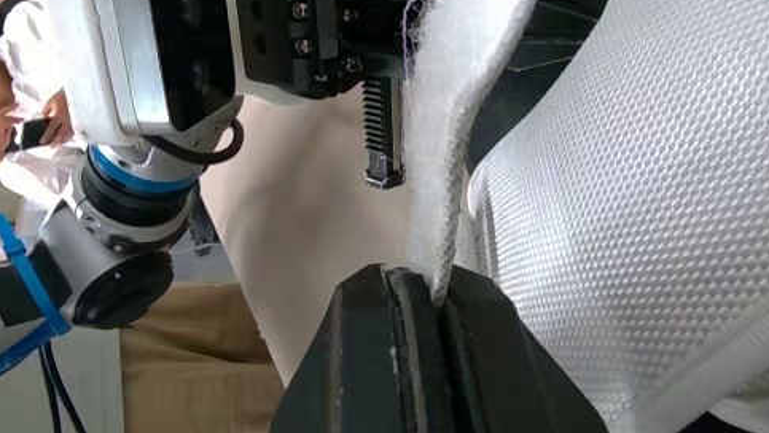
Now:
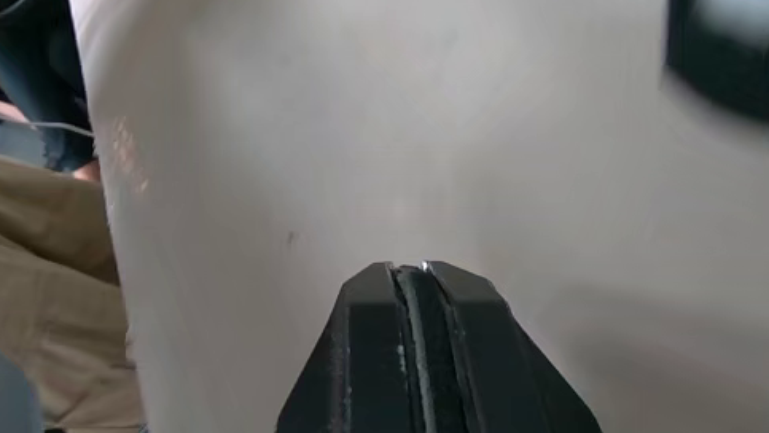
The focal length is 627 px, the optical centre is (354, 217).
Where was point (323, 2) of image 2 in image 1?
[396, 253]
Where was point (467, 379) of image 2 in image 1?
on the gripper
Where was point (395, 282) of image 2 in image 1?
on the gripper
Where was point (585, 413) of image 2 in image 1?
on the gripper
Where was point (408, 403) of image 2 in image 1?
on the gripper
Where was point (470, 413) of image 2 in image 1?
on the gripper
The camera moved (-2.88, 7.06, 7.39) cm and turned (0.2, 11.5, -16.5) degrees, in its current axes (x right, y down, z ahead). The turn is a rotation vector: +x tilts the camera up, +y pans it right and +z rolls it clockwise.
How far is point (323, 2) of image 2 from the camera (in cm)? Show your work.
In image 1: (396, 253)
Lens distortion: small
Without the rotation = (396, 253) rotated by (-0.2, -11.5, 16.5) degrees = (259, 248)
Shift in y = 248 - 2 = 246 px
Pixels from centre = 248 - 217 = 31 px
Depth = (focal length * move down - pixels from centre * move ahead) / shift = (627 * 7.06 - 31 * 7.39) / 246 = (4426.62 - 229.09) / 246 = 4197.53 / 246 = 17.1 cm
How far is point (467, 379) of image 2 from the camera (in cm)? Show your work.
In image 1: it moves with the camera, so can't triangulate
Estimated depth ~ 6.4 cm
